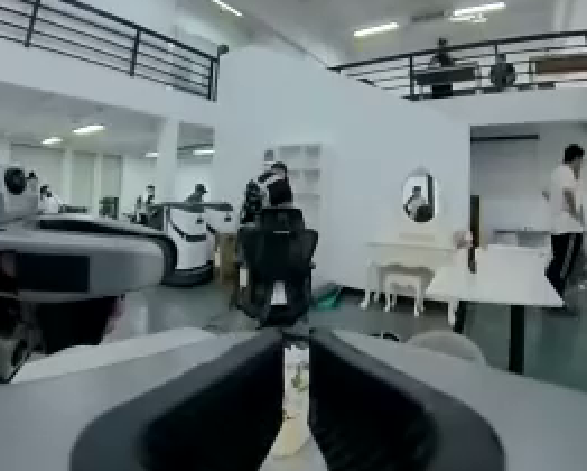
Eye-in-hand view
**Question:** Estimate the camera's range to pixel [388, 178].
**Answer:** Somewhere near 380 cm.

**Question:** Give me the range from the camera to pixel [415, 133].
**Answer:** Looks like 358 cm.

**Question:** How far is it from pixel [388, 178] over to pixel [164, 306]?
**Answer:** Best guess: 290 cm.

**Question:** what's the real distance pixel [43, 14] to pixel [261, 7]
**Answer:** ~450 cm

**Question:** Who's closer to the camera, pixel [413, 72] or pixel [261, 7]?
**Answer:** Pixel [413, 72], by the look of it.

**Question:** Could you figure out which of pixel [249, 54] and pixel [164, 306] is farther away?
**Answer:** The farther one is pixel [249, 54].

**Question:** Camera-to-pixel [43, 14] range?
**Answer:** Pixel [43, 14] sits about 311 cm away.

